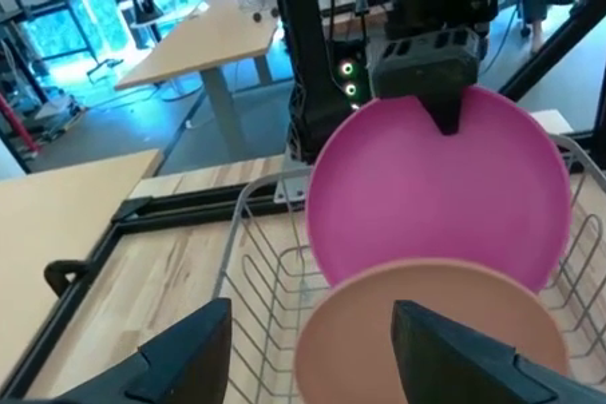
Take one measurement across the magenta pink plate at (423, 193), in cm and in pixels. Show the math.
Real size ≈ 18.8 cm
Edges: (311, 182), (569, 191)
Size in the image = √((569 − 311)² + (191 − 182)²) = 258 px
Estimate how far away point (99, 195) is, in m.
0.94
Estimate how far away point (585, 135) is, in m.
0.58
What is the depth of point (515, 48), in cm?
258.9
